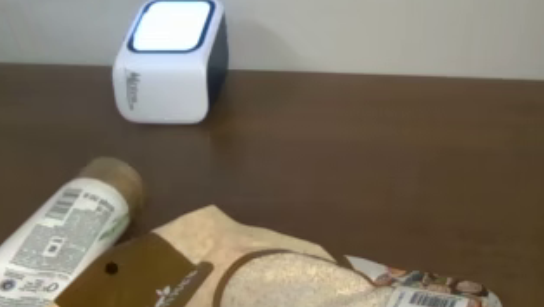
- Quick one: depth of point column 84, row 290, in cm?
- 31.9 cm.
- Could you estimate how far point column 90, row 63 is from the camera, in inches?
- 27.5 in from the camera.
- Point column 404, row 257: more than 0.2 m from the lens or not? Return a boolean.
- true
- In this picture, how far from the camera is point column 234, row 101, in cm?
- Roughly 57.9 cm from the viewpoint.
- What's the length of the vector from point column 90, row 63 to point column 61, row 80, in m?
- Somewhere around 0.048 m.
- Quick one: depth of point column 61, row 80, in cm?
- Looks like 66.5 cm.
